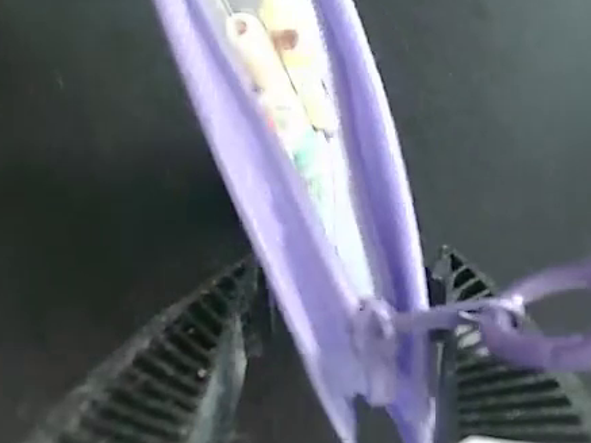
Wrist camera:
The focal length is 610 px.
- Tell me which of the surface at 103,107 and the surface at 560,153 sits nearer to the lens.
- the surface at 103,107
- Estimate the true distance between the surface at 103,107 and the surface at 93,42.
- 0.028 meters
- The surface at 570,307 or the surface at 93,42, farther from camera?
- the surface at 570,307
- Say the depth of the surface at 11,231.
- 0.248 meters
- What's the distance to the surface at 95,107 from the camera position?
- 0.267 meters
